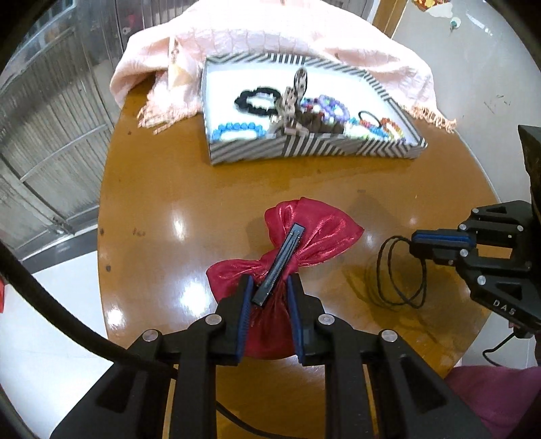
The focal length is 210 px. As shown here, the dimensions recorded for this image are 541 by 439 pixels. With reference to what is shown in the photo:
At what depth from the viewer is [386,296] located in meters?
0.180

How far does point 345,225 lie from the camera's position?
0.423ft

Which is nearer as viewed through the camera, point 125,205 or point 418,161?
point 125,205

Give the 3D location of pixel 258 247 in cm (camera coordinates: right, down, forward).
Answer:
(-1.1, 1.8, 18.4)

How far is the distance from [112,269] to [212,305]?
0.106 metres

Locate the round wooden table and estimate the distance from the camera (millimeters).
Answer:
[203,189], 200 millimeters

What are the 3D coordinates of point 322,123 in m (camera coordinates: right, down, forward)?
(0.063, -0.128, 0.229)

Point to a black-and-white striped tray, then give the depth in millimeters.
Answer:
(304, 149), 217 millimeters

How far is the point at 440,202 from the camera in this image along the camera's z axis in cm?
25.1

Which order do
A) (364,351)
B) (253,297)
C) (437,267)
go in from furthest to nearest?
(437,267)
(253,297)
(364,351)

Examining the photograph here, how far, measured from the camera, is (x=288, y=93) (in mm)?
237

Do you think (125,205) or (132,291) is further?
(125,205)

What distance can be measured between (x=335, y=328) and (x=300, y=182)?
0.171 m

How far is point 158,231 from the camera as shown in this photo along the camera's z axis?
0.176m

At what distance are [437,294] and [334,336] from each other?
0.735 feet

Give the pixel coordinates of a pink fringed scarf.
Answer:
[271,37]

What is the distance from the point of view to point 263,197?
205 millimetres

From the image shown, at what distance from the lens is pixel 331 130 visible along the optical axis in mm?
231

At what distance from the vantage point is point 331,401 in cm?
4.2

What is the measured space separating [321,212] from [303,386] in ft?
0.482

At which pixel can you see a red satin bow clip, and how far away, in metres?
[314,233], 0.126 metres
